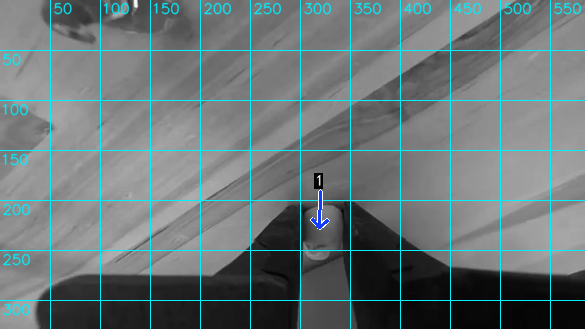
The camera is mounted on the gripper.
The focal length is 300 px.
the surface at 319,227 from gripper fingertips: 0.01m
